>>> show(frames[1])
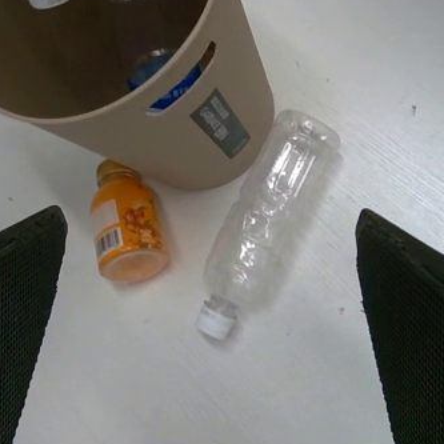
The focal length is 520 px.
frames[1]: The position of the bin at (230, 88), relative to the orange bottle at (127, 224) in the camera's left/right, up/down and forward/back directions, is 94 millimeters to the right, 110 millimeters up and 90 millimeters back.
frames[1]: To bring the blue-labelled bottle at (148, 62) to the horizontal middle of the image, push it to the right.
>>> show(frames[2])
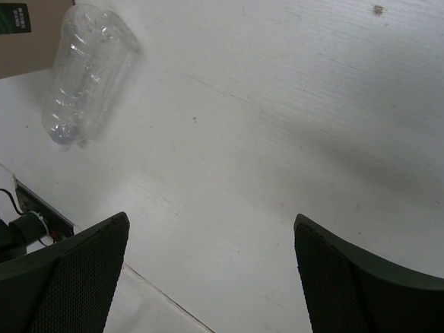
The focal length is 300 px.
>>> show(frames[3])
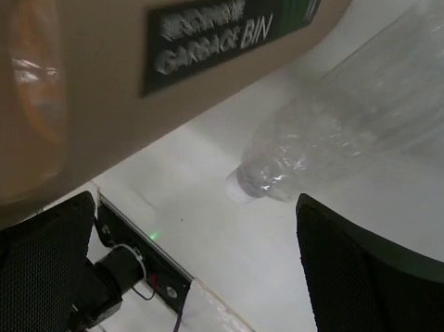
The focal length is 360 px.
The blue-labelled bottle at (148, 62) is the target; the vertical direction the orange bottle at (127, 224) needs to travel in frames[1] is up.
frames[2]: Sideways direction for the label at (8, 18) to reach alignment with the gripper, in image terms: right.
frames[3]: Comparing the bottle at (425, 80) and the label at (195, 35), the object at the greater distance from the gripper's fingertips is the bottle.
